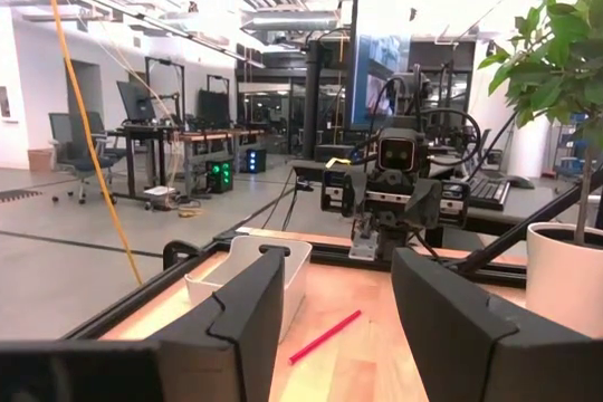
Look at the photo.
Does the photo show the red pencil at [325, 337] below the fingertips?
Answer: Yes.
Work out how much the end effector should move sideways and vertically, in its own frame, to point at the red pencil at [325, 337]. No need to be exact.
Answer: Move 1 centimeter right and 28 centimeters down.
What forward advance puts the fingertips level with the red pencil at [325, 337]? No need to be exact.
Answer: Around 30 centimeters to go.
